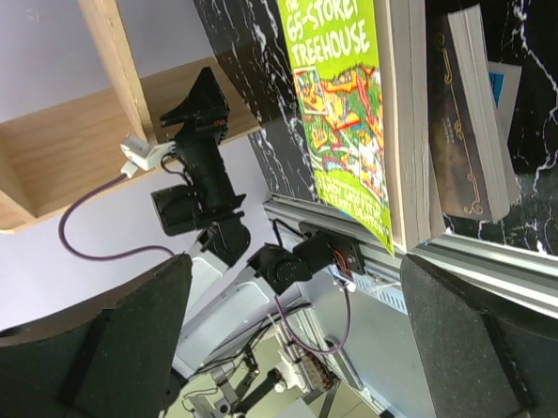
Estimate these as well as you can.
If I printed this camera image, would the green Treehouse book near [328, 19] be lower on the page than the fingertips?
No.

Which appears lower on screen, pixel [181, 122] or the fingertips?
The fingertips are lower in the picture.

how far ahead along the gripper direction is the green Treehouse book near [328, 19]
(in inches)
Looks like 7 in.

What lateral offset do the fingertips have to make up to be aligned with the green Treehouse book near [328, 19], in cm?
Something like 2 cm right.

